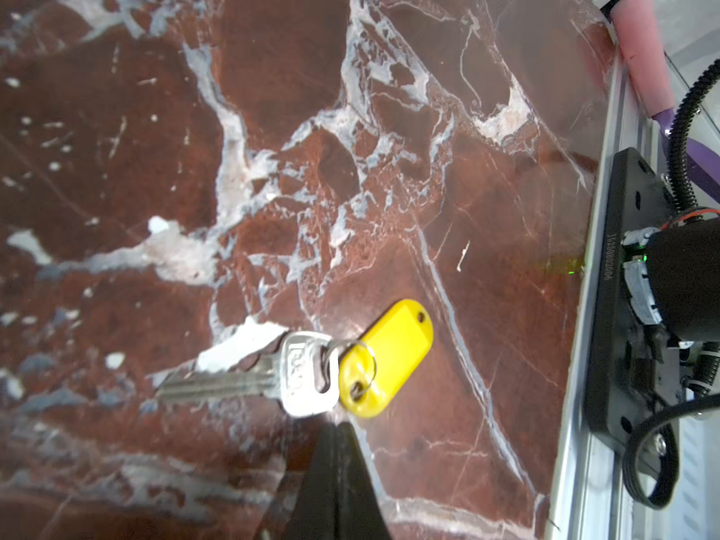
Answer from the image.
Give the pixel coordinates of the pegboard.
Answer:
I can't tell, because I don't see any pegboard.
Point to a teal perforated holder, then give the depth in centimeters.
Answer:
This photo doesn't show any teal perforated holder.
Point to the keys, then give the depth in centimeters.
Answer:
(261, 381), 9.2 centimetres
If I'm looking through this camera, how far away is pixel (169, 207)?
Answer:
8.9 centimetres
